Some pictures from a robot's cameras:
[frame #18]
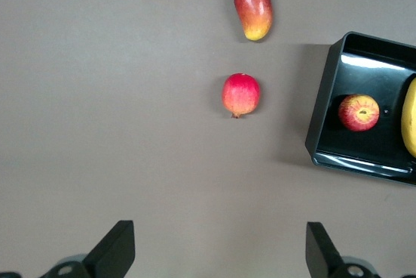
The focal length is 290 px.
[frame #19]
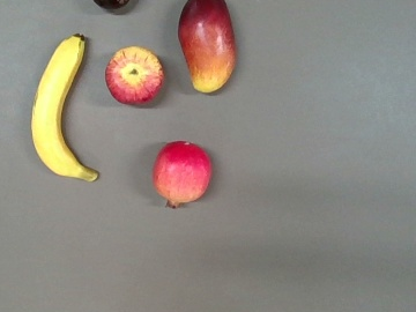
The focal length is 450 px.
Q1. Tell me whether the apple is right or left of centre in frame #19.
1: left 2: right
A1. 1

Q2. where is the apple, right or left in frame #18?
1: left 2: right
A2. 2

